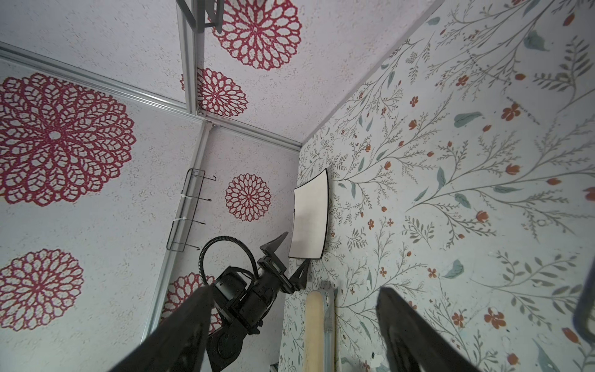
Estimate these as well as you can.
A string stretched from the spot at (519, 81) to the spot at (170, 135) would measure 835 mm.
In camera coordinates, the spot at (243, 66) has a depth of 566 mm.
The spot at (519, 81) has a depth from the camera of 225 mm.
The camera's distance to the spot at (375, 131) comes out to 429 mm.
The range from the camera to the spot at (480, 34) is 274 mm.
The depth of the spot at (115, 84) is 665 mm.
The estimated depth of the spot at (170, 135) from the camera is 716 mm.
